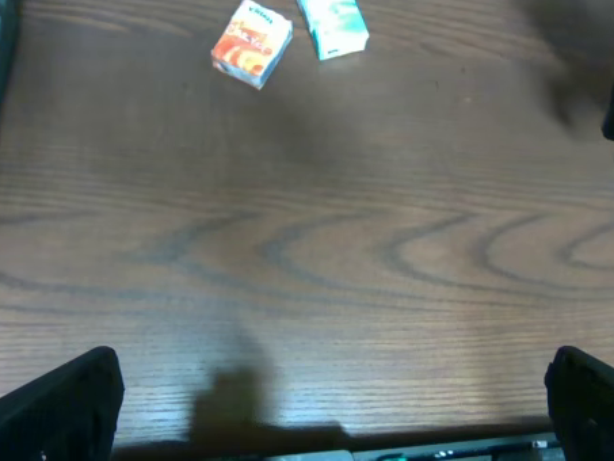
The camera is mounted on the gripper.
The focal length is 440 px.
Q1. I need the width of the orange box. (in inches) No need to be exact. Return JSON.
A1. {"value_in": 2}

